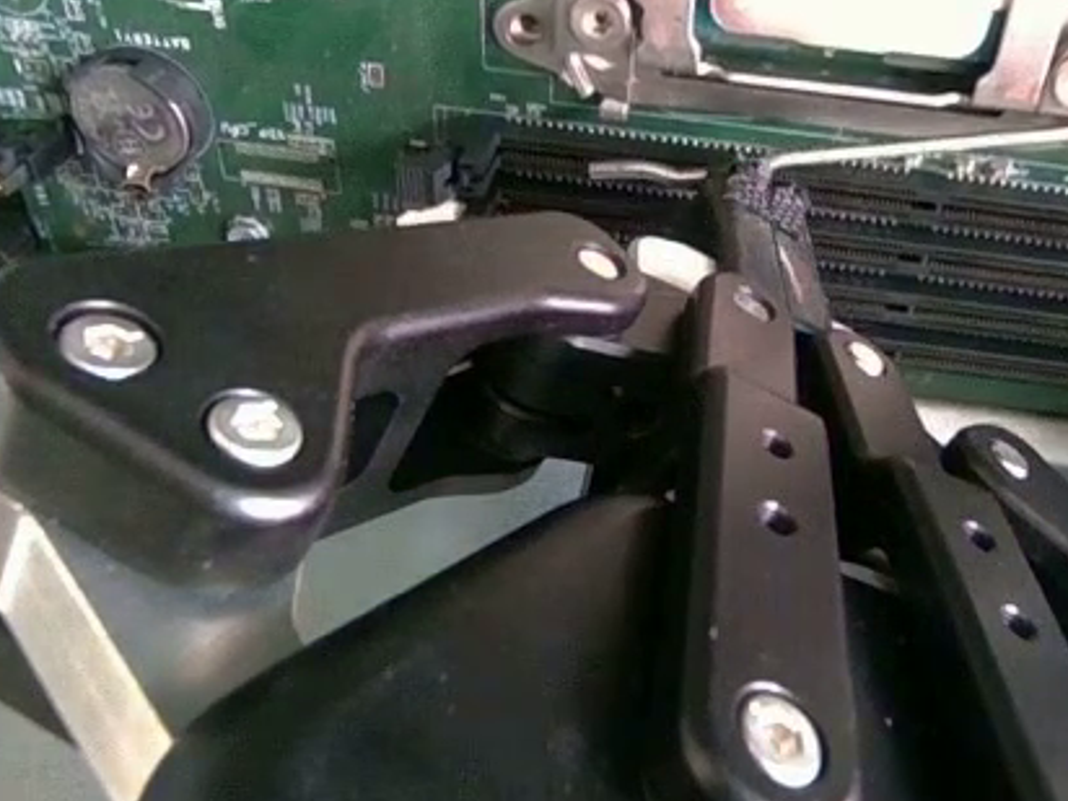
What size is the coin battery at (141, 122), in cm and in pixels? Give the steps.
Physical size ≈ 2.2 cm
Endpoints: (99, 53), (173, 175)
Size in the image = √((173 − 99)² + (175 − 53)²) = 143 px
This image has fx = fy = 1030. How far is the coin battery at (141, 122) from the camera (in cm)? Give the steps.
Depth = focal length × physical size ÷ size in the image = 1030 × 2.2 ÷ 143 = 15.8 cm
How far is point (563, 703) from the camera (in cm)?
6.8
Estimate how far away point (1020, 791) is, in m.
0.07
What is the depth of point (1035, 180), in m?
0.16
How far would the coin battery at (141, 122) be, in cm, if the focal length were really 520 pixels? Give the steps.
Depth = focal length × physical size ÷ size in the image = 520 × 2.2 ÷ 143 = 8.0 cm
